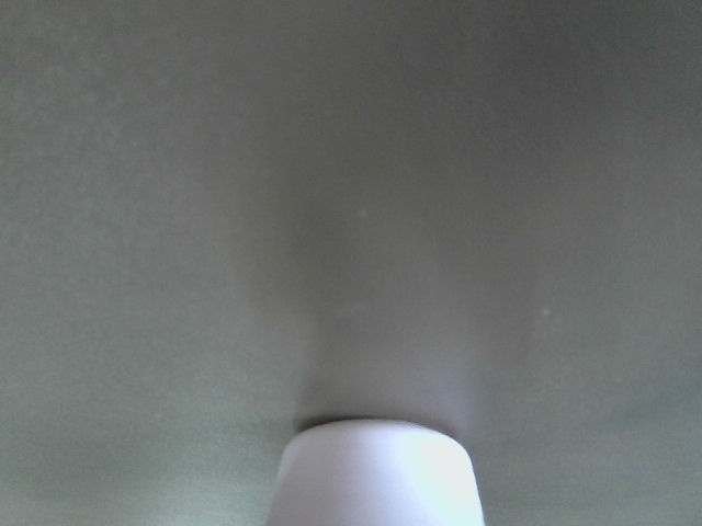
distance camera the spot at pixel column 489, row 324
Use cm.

Approx. 9.9 cm.

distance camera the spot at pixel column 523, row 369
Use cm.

Approx. 11.4 cm.

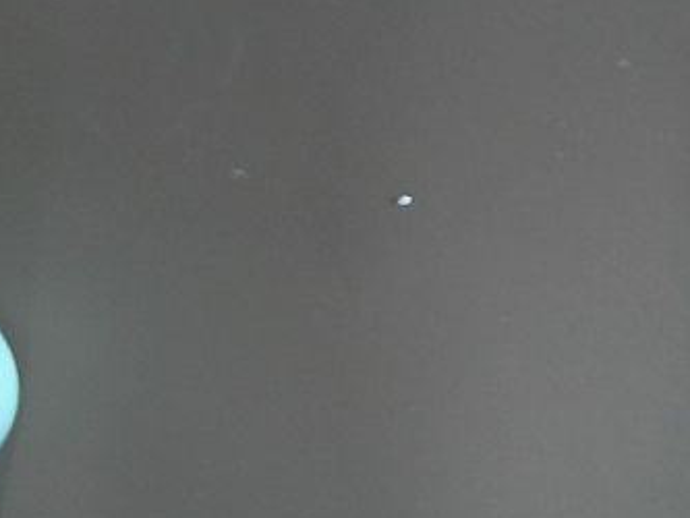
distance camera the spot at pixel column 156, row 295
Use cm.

Approx. 28.0 cm.

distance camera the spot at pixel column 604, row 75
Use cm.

Approx. 25.7 cm.

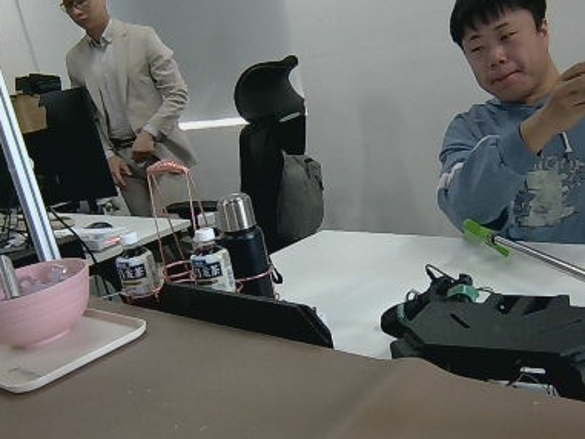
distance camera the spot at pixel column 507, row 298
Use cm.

Approx. 88.0 cm.

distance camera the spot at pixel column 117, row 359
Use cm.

Approx. 101.0 cm.

